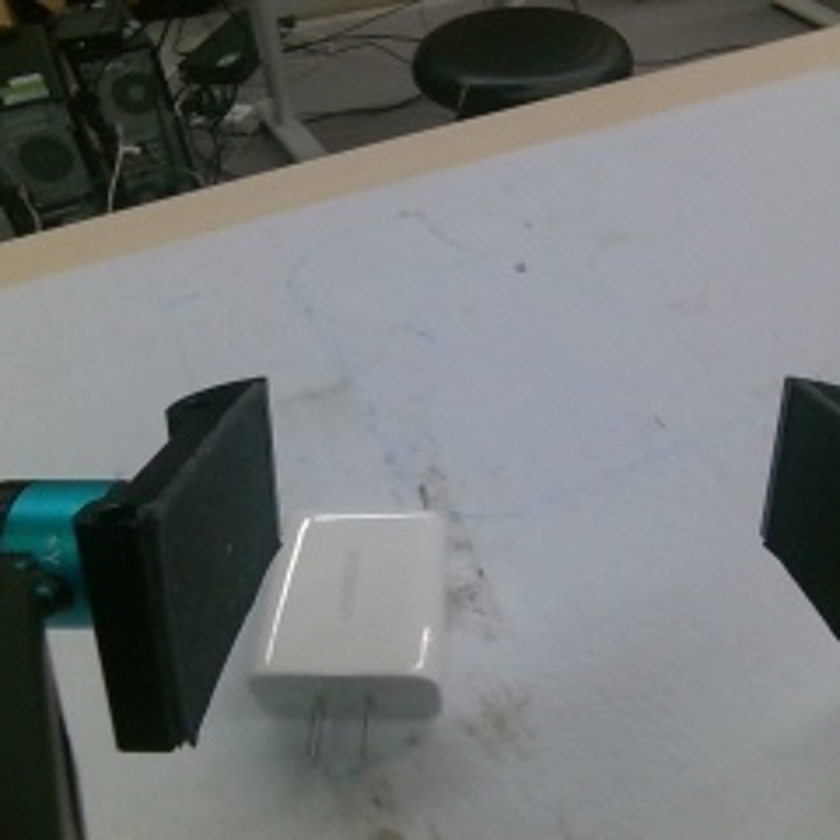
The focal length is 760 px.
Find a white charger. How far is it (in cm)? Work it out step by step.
Location: (355, 614)
Edges: (348, 516), (348, 719)
Apparent size = 719 - 516 = 203 px
Actual size ≈ 5.2 cm
Distance from the camera = focal length × actual size / apparent size = 760 × 5.2 / 203 = 19.5 cm
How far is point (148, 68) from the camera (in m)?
1.42
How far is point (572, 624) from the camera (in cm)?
21.6
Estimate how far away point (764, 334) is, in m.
0.30
